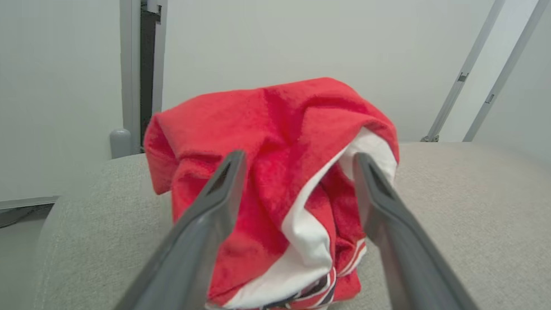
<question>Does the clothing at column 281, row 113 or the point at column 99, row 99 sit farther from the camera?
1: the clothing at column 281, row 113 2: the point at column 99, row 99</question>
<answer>2</answer>
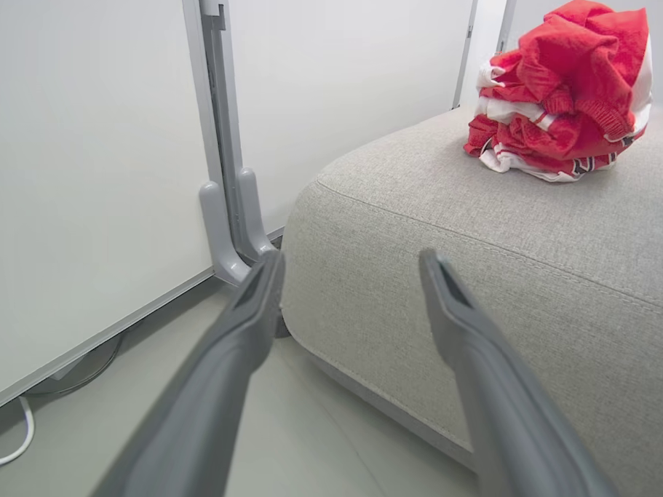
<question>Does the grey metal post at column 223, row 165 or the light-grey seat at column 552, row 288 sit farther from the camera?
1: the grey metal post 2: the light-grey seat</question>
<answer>1</answer>
